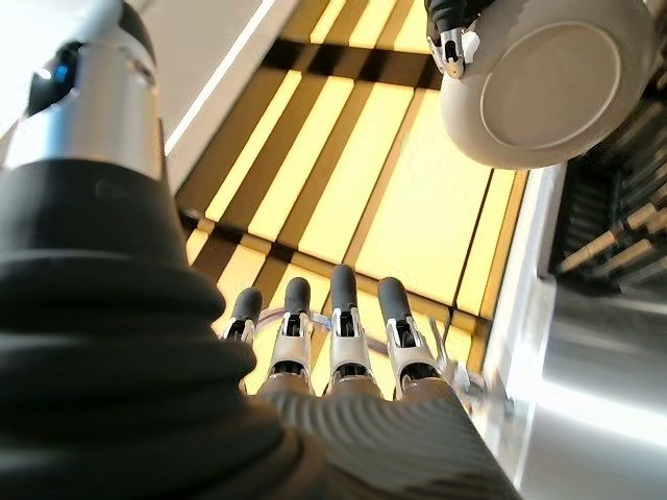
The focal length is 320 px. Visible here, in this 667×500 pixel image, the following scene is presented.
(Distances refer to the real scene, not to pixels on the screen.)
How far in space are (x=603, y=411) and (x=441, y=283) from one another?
289 mm

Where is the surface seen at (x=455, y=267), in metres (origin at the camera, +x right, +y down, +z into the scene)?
(0.278, 0.070, 0.637)

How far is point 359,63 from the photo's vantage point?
0.948 metres

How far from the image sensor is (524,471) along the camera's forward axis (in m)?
0.368

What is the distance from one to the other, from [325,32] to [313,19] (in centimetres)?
8.4

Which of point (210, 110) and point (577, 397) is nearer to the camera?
point (577, 397)

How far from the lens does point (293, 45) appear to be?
3.304ft

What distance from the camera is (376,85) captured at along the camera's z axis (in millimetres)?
935

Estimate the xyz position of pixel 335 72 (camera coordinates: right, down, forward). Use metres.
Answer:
(0.067, -0.485, 0.997)

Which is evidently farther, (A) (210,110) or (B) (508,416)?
(A) (210,110)

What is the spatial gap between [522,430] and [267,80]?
1006 millimetres

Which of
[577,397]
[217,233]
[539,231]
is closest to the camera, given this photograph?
[577,397]

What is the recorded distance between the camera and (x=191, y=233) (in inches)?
33.64

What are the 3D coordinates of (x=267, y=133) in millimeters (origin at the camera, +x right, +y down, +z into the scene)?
(-133, -286, 951)

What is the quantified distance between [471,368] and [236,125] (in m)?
0.808

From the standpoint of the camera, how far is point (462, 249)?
0.651m

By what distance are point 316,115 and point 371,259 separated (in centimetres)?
49.2

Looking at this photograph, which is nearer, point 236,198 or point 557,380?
point 557,380

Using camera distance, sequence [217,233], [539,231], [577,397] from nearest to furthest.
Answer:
1. [577,397]
2. [539,231]
3. [217,233]

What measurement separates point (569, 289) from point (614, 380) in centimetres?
11.3

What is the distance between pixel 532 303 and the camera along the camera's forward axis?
0.472 meters

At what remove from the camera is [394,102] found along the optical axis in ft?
2.910

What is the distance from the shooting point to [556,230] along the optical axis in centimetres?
49.2
